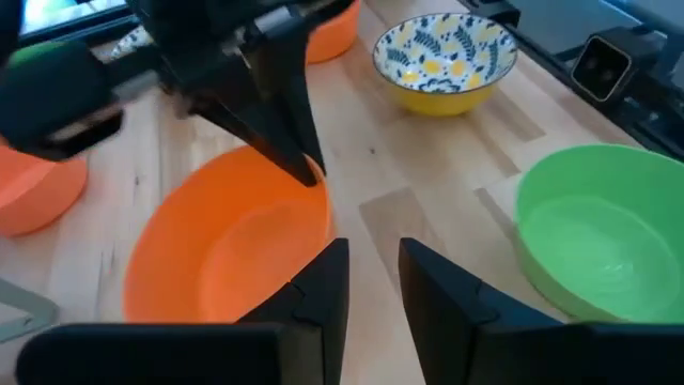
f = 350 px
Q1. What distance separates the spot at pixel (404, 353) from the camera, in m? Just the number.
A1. 0.213

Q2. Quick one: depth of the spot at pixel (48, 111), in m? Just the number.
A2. 0.121

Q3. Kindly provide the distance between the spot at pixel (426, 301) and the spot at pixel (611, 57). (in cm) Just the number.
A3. 30.6

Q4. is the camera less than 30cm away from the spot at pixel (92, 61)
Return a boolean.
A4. true

